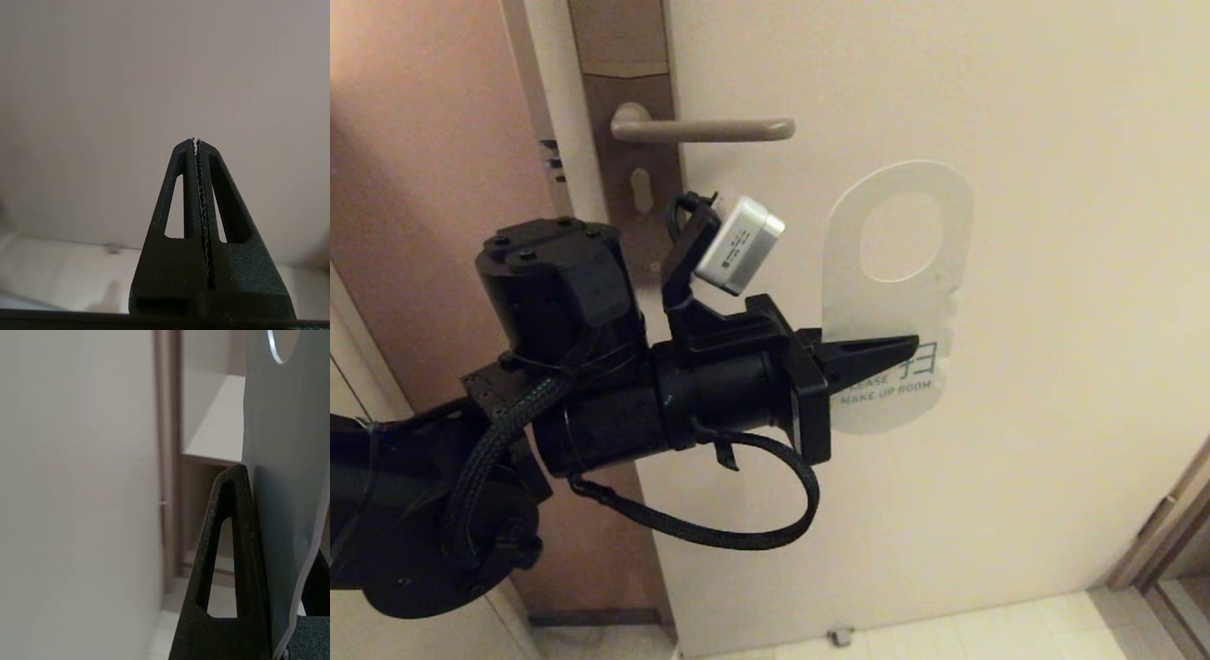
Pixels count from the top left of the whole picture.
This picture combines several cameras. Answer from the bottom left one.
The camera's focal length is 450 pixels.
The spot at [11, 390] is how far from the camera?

about 0.396 m

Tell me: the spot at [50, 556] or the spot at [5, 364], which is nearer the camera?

the spot at [5, 364]

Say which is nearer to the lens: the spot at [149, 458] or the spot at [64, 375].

the spot at [64, 375]

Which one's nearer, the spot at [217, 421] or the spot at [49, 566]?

the spot at [49, 566]

